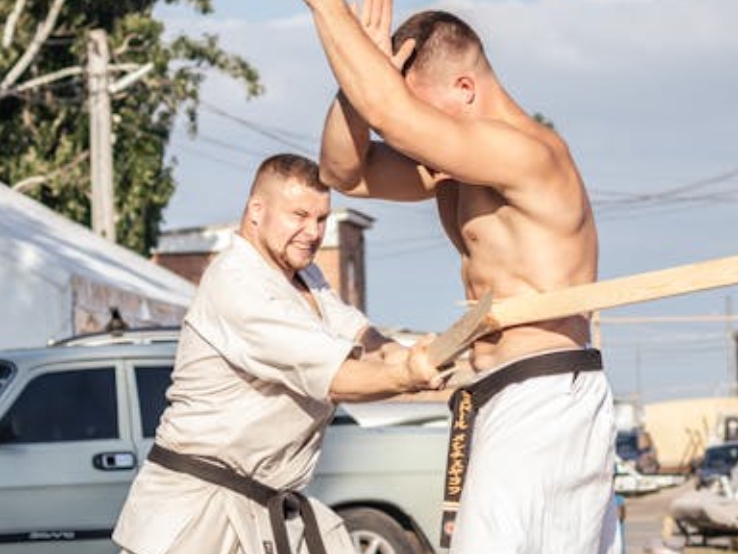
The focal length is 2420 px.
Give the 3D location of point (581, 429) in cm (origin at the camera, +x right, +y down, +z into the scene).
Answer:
(54, 39, 613)

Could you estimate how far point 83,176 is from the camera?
165 feet

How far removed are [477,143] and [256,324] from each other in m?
0.94

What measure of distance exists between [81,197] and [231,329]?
1742 inches

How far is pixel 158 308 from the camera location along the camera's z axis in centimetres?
2960

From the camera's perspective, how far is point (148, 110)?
51.0m

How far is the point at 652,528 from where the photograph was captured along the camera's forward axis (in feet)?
125

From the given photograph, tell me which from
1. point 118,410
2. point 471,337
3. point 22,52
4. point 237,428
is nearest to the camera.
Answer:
point 471,337

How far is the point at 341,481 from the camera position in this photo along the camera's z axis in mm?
14714

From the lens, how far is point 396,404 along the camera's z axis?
51.8ft

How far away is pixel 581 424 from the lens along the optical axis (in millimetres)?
6130

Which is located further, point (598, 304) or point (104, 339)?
point (104, 339)

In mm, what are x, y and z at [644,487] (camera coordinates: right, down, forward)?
(2765, 2109, 24197)

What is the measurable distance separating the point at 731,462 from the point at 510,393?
47.0 meters

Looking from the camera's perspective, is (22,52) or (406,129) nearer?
(406,129)

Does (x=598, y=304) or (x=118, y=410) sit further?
(x=118, y=410)

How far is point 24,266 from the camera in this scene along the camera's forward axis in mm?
26625

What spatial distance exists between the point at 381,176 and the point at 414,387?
29.4 inches

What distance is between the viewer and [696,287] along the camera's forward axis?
5.92 m

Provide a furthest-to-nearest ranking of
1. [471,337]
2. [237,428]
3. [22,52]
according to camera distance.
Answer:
[22,52], [237,428], [471,337]

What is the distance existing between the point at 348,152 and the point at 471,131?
1.76ft

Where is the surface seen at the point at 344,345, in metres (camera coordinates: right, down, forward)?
(-0.06, 0.18, 6.40)

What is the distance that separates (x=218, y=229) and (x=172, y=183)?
14.6m
